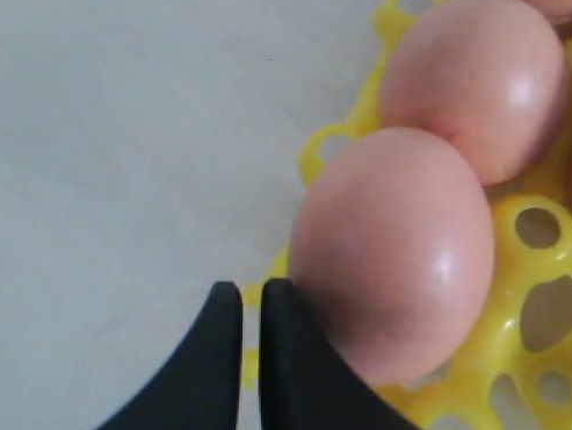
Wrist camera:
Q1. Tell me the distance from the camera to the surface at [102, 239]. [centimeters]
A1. 18.1

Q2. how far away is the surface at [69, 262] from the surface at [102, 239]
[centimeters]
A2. 1.2

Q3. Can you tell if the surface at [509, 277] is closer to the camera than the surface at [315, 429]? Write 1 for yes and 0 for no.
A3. 0

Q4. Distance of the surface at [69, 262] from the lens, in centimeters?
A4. 17.9

